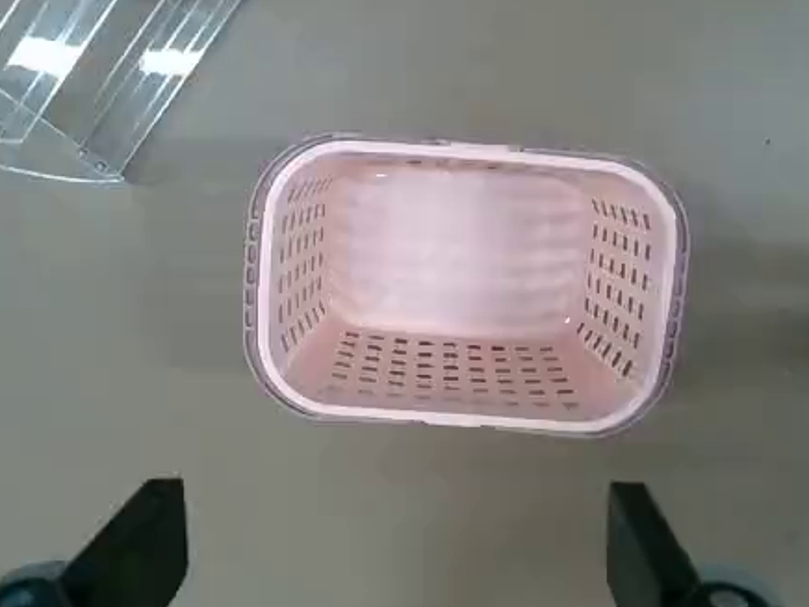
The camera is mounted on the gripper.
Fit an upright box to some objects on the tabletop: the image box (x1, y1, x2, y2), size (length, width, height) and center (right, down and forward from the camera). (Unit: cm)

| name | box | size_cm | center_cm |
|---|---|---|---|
| pink plastic basket | [245, 137, 687, 434] | [29.5, 19.7, 17.7] | [4.4, -2.7, 57.7] |

